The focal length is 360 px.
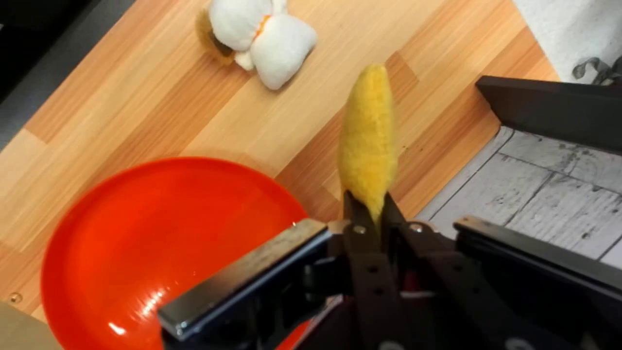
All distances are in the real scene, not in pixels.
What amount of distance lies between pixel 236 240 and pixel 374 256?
0.187 metres

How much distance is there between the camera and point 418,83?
0.265 meters

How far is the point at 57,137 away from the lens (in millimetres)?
228

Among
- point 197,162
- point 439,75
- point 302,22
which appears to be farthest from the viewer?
point 439,75

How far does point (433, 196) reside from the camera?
0.977 feet

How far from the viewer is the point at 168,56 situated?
228 millimetres

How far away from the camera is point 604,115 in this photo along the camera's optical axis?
0.593 ft

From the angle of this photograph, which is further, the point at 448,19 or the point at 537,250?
the point at 448,19

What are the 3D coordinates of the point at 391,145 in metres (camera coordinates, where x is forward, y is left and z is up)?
(0.152, -0.034, 0.013)

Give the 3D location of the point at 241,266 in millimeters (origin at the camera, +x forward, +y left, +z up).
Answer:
(102, 20, -26)

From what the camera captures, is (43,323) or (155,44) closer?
(155,44)

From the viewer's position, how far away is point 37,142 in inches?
8.93

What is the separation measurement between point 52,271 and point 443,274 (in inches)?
10.20

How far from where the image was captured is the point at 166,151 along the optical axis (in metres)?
0.244

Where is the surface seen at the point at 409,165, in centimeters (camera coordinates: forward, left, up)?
(28.5, -7.8, 0.9)

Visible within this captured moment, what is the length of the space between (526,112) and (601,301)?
0.605 feet

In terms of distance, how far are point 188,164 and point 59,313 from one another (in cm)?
13.8

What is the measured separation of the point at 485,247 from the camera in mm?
115

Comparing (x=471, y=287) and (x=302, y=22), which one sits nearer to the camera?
(x=471, y=287)

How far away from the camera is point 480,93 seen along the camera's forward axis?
0.274 meters

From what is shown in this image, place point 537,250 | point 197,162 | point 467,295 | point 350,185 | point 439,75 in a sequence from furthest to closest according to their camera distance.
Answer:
point 439,75
point 197,162
point 350,185
point 537,250
point 467,295

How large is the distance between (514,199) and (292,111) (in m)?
0.162
